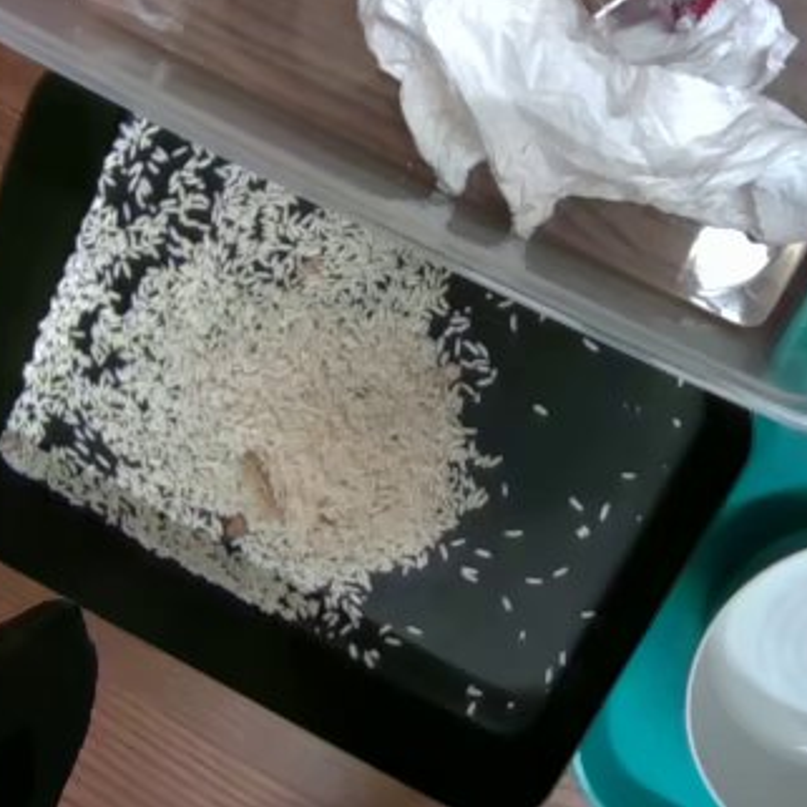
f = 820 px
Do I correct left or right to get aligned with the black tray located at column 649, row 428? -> right
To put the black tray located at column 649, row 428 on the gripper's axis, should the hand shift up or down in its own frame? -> down
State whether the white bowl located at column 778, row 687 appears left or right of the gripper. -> right
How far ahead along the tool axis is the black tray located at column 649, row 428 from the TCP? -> 19.0 centimeters
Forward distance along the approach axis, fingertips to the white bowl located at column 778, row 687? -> 14.6 centimeters
